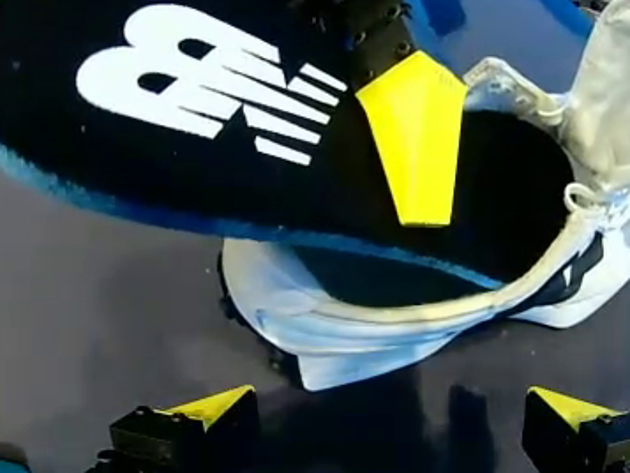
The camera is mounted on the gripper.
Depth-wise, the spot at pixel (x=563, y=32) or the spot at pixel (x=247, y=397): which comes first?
The spot at pixel (x=247, y=397) is the nearer one.

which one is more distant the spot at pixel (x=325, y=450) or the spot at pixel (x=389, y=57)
the spot at pixel (x=325, y=450)

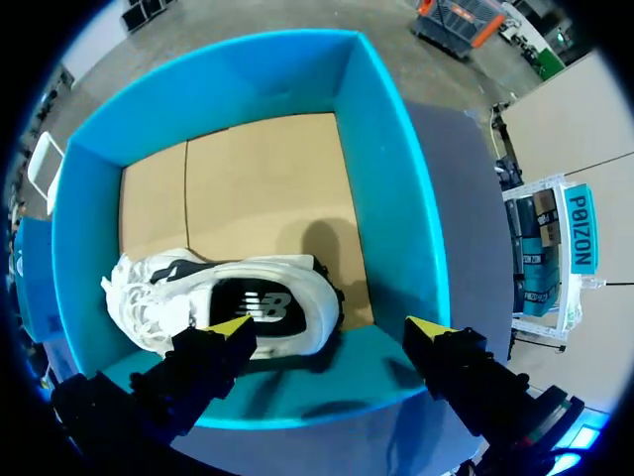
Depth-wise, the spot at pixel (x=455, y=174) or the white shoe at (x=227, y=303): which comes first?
The white shoe at (x=227, y=303) is the nearer one.

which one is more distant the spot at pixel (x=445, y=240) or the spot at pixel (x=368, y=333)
the spot at pixel (x=445, y=240)

